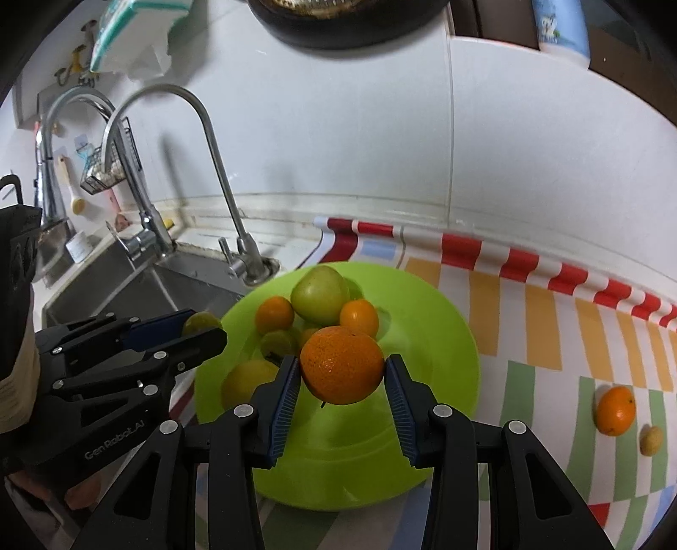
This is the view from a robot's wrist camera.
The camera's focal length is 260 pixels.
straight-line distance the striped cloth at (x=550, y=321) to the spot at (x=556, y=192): 130 mm
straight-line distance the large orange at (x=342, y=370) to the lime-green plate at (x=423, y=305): 132 mm
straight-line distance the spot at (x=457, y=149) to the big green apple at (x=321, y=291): 190 mm
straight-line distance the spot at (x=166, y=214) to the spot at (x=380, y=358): 623 mm
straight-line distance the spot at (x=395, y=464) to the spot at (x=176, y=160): 568 mm
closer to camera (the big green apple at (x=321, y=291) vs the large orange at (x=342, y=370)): the large orange
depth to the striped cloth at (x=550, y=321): 197 mm
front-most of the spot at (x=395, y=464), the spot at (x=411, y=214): the spot at (x=395, y=464)
